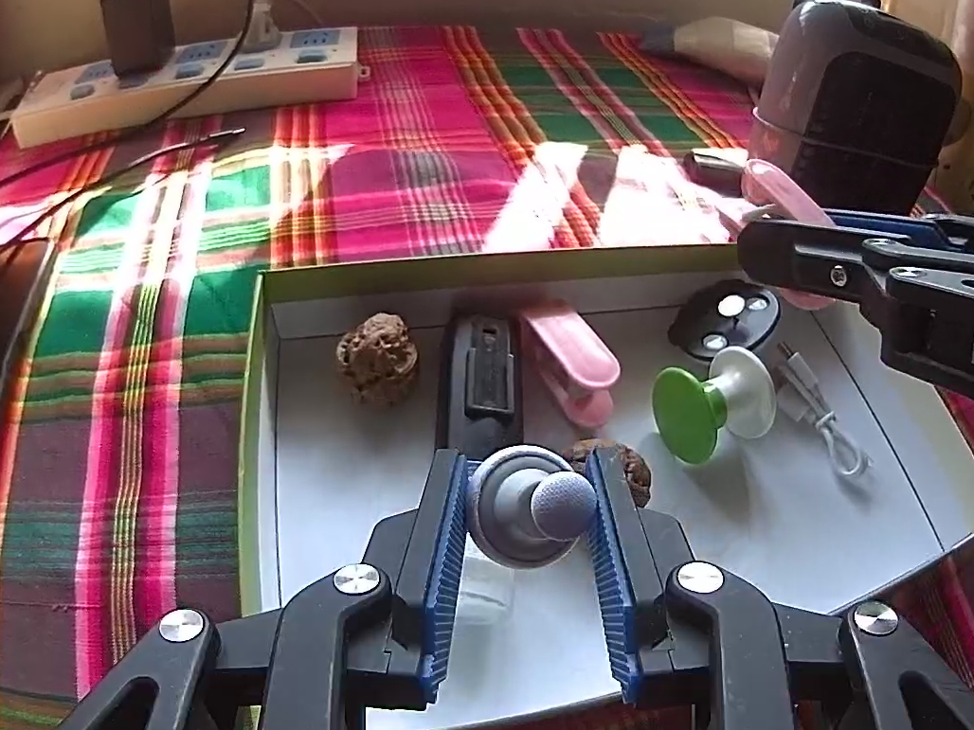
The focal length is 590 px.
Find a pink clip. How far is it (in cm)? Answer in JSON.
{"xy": [574, 364], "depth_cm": 18.8}
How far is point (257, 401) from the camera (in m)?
0.160
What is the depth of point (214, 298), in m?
0.215
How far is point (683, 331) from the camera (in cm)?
22.6
